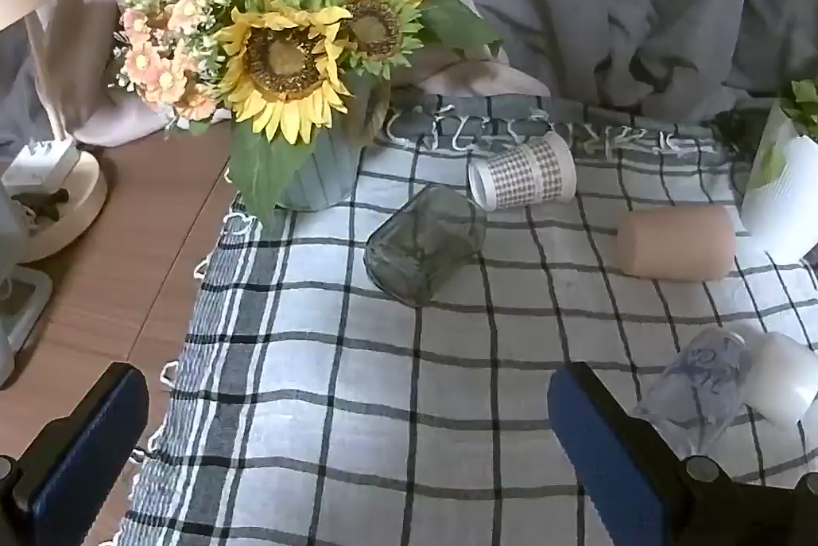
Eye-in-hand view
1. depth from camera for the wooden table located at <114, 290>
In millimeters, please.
It's about 432 millimeters away.
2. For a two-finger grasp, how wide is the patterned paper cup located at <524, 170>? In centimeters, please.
It's about 5.8 centimeters across.
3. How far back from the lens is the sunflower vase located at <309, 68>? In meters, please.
Roughly 0.306 meters from the viewpoint.
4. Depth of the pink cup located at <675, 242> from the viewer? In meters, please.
0.360 meters from the camera.
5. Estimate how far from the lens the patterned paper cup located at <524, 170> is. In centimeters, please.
About 43.7 centimeters.
